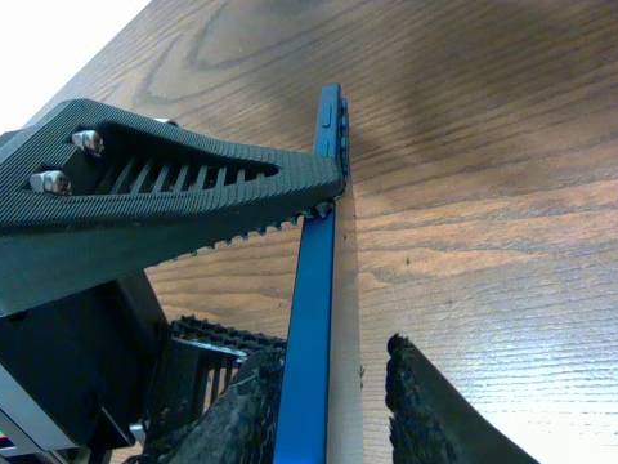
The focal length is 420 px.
what is the distance from camera to the spot at pixel (234, 312) minus the distance to the spot at pixel (384, 92)
(Unit: centimetres) -> 8.3
In this picture, how far from the camera is the spot at pixel (390, 181)? (Unit: centimetres) -> 28.1
Please compute the straight-line distance between the spot at pixel (323, 396) and the spot at pixel (390, 181). (Unit: centimetres) -> 22.6
